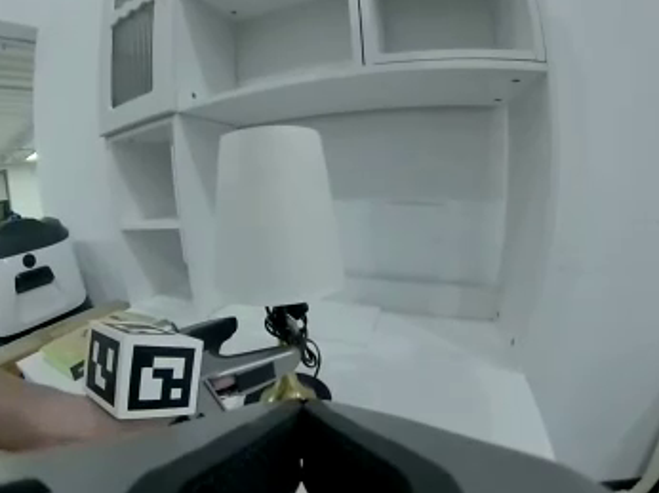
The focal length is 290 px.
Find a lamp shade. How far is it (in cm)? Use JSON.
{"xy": [271, 214], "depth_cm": 27.5}
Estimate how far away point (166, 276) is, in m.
0.911
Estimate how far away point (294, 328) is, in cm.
36.2
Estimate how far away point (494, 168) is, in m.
0.577
